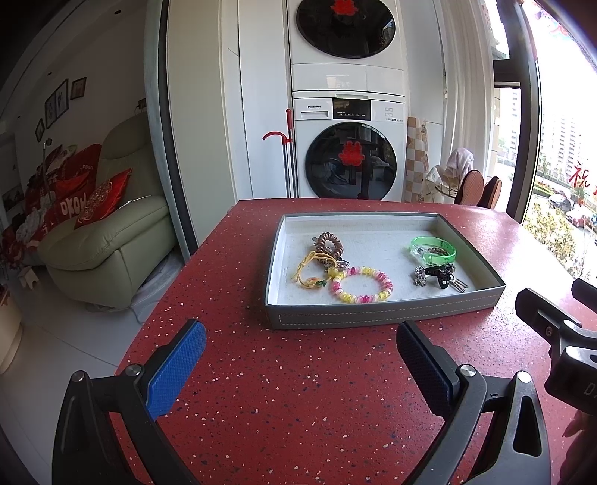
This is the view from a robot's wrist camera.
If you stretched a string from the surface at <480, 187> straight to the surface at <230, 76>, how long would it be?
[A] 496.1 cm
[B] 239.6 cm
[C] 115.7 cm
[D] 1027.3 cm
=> C
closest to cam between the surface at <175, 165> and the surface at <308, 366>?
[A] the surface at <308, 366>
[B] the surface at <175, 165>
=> A
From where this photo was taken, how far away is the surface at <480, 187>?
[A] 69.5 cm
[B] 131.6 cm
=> A
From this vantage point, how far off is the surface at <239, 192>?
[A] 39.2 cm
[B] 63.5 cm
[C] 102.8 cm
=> C
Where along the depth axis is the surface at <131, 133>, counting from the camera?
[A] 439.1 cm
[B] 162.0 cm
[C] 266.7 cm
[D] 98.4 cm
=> D
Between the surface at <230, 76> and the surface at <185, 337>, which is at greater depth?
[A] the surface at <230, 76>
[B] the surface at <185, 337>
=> A
